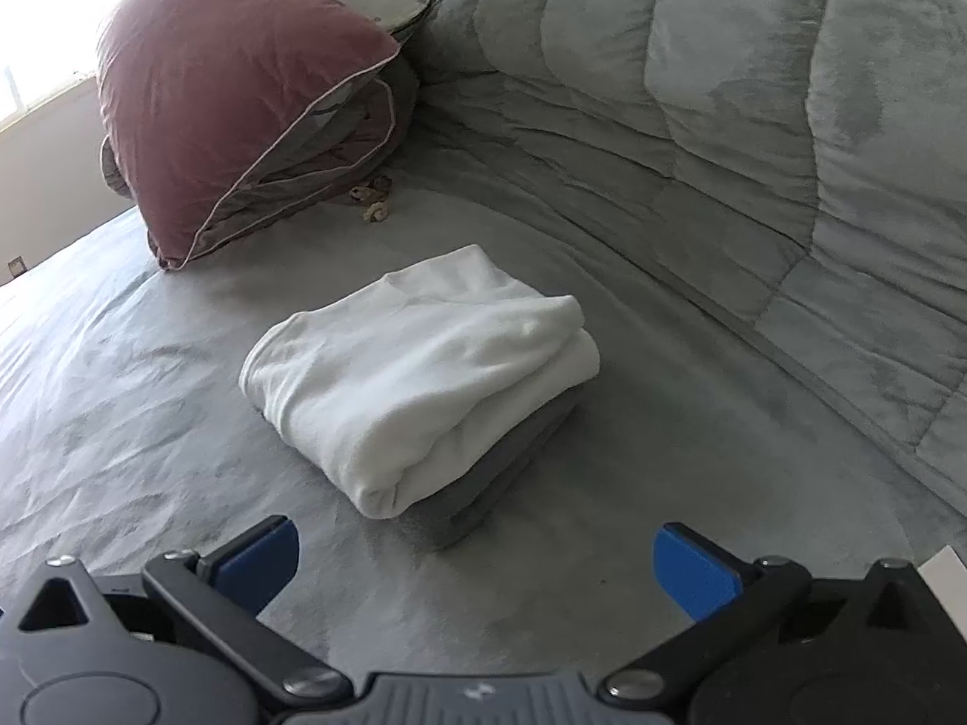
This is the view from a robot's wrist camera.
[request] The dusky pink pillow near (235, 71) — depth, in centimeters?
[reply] 47.7 cm
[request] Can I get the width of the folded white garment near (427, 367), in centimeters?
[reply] 16.7 cm
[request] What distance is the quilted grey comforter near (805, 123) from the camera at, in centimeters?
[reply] 24.3 cm
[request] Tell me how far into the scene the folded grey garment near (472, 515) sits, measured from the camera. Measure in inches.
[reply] 11.9 in
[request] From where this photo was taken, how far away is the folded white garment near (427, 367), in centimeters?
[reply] 28.9 cm
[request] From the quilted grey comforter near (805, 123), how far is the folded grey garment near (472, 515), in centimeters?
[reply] 29.7 cm
